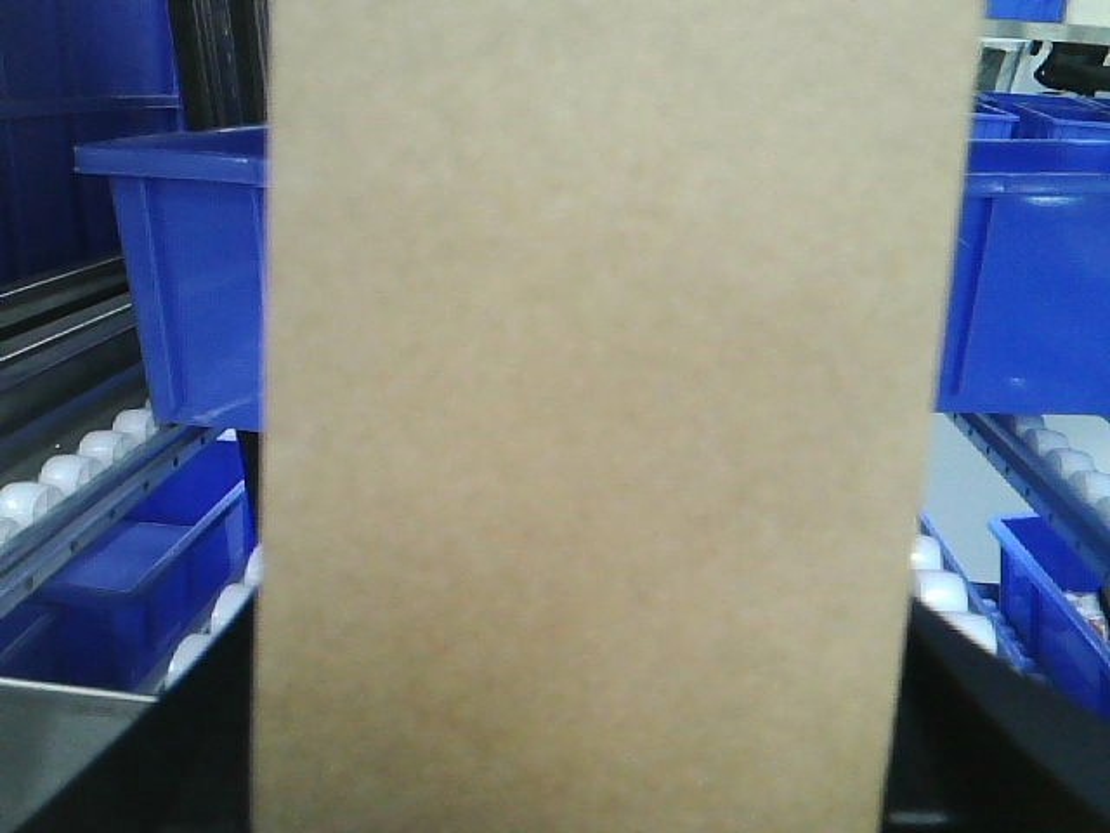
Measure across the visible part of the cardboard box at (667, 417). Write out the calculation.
Actual span ≈ 5.5 cm
Edges: (264, 407), (926, 424)
Apparent span = √((926 - 264)² + (424 - 407)²) = 662 px
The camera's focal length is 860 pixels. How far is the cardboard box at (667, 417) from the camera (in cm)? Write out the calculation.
Distance = focal length · actual span / apparent span = 860 · 5.5 / 662 = 7.1 cm
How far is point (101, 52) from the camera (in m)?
0.862
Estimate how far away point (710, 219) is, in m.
0.063
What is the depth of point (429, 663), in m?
0.074
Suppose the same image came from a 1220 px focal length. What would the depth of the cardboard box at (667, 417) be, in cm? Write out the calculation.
Distance = focal length · actual span / apparent span = 1220 · 5.5 / 662 = 10.1 cm
